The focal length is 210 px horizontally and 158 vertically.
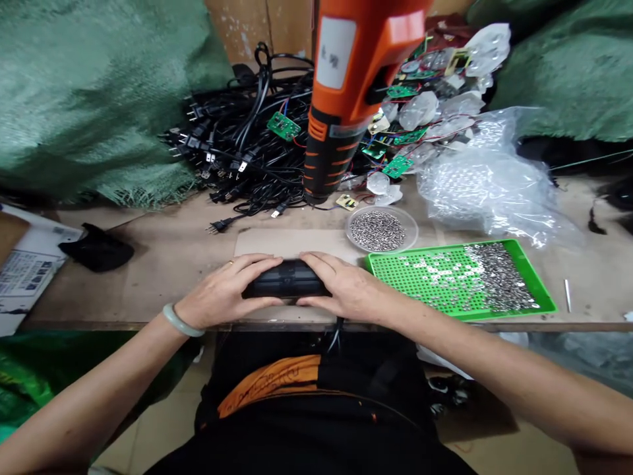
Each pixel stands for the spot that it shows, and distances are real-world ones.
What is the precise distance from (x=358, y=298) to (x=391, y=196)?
252 mm

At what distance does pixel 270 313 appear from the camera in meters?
0.343

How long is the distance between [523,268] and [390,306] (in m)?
0.274

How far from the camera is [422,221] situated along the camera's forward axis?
422 mm

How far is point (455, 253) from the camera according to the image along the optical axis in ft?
1.282

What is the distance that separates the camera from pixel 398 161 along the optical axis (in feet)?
1.156

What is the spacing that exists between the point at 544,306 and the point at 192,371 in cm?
103.3

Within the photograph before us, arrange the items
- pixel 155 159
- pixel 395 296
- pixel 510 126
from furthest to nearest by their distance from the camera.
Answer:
pixel 510 126 → pixel 155 159 → pixel 395 296

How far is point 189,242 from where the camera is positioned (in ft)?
1.266

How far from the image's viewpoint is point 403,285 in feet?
1.196

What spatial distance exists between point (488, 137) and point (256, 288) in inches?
20.04

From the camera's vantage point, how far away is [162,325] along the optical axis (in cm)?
24.1

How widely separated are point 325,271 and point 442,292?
0.218 m

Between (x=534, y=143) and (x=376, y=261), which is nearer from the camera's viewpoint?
(x=376, y=261)

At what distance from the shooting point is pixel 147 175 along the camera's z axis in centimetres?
33.4

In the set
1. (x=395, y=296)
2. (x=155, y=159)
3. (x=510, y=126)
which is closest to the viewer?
(x=395, y=296)

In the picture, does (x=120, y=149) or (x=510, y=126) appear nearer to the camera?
(x=120, y=149)

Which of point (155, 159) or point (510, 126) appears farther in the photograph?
point (510, 126)

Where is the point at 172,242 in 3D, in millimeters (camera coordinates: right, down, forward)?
(-283, 14, 385)

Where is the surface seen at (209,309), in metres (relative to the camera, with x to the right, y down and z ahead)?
(-0.138, 0.122, 0.255)

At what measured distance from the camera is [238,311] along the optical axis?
273 mm

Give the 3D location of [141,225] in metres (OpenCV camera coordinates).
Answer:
(-0.360, -0.032, 0.395)

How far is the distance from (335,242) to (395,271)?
121 millimetres
